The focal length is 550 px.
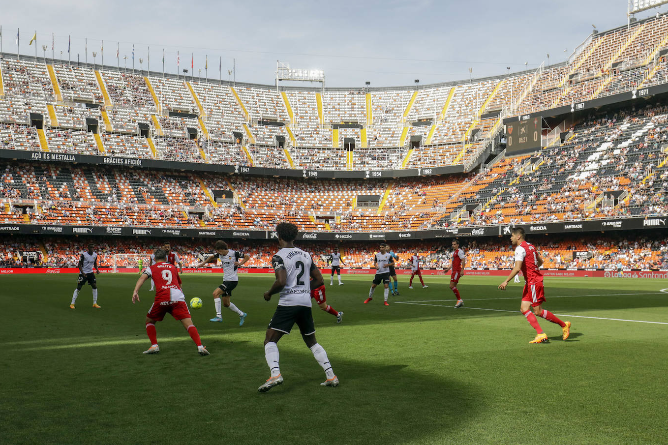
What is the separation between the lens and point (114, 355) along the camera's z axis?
10257mm

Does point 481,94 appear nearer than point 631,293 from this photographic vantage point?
No

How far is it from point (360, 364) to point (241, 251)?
56.6 m

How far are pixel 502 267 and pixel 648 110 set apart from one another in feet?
71.1

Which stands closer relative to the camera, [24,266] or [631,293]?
[631,293]

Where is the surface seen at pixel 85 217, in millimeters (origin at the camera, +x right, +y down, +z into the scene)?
(-26824, -585, 58917)

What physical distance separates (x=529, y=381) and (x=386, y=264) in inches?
539

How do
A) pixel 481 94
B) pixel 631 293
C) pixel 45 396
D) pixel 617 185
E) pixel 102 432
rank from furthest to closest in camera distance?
pixel 481 94 > pixel 617 185 > pixel 631 293 > pixel 45 396 > pixel 102 432

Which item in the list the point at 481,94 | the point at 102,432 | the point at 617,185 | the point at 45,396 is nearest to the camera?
the point at 102,432

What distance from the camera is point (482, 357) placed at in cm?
979

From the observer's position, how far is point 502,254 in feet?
185

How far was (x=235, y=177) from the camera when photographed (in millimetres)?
71840

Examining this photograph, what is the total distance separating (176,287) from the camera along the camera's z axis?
10620 mm

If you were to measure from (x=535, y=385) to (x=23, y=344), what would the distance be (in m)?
10.0

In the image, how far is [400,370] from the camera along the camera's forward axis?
8750 millimetres

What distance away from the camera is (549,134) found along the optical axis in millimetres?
62731

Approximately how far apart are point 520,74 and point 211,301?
218ft

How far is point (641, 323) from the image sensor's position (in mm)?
14302

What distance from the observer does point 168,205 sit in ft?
212

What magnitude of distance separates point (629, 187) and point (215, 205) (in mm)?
44964

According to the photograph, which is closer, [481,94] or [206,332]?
[206,332]

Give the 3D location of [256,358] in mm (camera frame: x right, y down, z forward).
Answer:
(-1420, 2473, 9945)

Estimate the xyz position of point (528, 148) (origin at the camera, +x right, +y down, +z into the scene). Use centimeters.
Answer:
(2259, -862, 6324)
